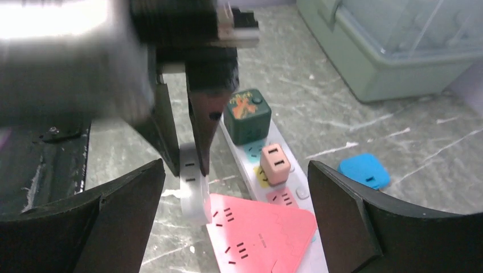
To remove the blue plug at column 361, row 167 from the shot by discarding one half, right or left, which half goes?
=> right
Sorting detections by x ascending, would the blue plug come after or before an object sitting exactly at the image centre?
=> after
Suppose the photo is turned upside down. Does the blue plug end up nearer the top than the dark green cube at column 247, row 114?
=> yes
If the picture loses rows of pixels from its bottom, does the blue plug outlast the dark green cube at column 247, row 114?
=> no
